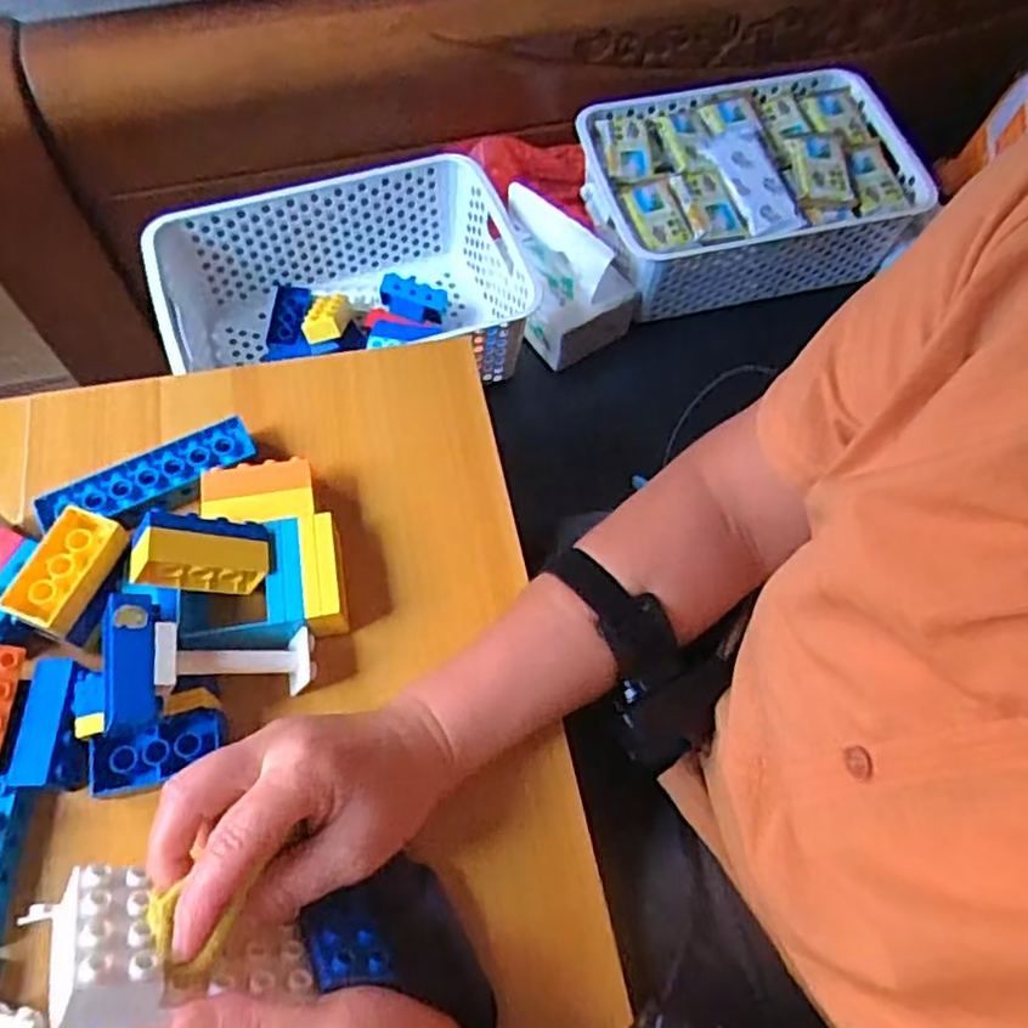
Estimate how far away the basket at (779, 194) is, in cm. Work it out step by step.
Edge pixels: (595, 225), (928, 168)
Actual size ≈ 34.0 cm
Size in the image = √((928 - 595)² + (225 - 168)²) = 338 px
Focal length ≈ 790 px
Depth = focal length × actual size / size in the image = 790 × 34.0 / 338 = 79.5 cm
